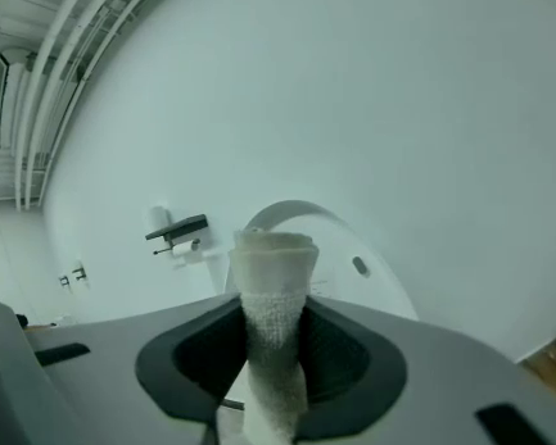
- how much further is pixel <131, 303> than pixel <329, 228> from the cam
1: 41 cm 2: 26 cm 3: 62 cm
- 3
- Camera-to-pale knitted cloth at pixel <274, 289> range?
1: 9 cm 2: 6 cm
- 1
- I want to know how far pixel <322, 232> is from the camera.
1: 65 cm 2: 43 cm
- 2
